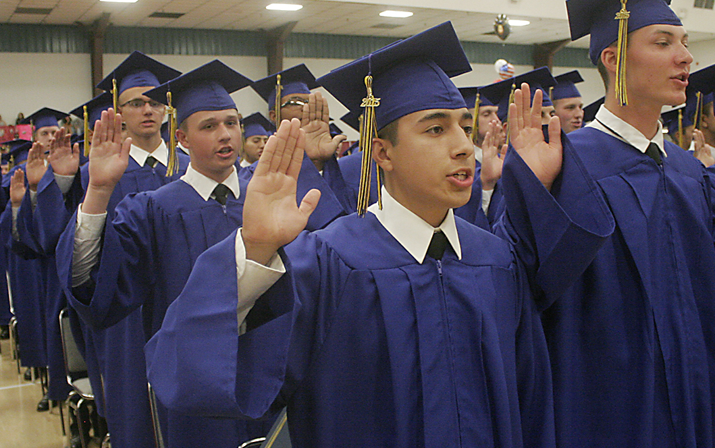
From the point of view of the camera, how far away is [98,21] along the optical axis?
18.0m

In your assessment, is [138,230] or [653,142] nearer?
[653,142]

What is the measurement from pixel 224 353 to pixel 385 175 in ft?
2.47

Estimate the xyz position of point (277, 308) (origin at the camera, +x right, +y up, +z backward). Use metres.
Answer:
(-0.18, -0.19, -1.60)

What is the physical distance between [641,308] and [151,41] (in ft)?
61.7

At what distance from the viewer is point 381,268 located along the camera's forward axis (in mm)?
1811

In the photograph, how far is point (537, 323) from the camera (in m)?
2.08

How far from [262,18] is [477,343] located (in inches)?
693

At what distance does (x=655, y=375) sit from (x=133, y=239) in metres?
2.06

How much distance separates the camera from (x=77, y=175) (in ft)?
13.2

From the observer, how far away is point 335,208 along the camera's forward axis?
3.13 m

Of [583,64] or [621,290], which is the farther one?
[583,64]

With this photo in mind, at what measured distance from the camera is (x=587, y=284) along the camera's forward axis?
226cm

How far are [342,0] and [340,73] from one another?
14.7 metres

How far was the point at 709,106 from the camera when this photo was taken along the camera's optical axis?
3667 mm

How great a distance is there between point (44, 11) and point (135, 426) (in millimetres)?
15912

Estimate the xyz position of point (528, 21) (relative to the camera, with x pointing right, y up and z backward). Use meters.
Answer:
(4.46, 5.28, -18.91)

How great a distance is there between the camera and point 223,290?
5.05 ft

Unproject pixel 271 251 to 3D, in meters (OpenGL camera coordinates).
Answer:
(-0.19, -0.06, -1.59)

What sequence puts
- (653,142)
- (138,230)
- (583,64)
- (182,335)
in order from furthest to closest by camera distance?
(583,64) > (138,230) > (653,142) > (182,335)

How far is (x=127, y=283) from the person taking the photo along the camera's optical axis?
9.42 feet

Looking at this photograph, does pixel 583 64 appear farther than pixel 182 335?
Yes

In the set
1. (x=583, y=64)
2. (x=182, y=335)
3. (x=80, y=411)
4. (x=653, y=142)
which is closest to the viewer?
(x=182, y=335)
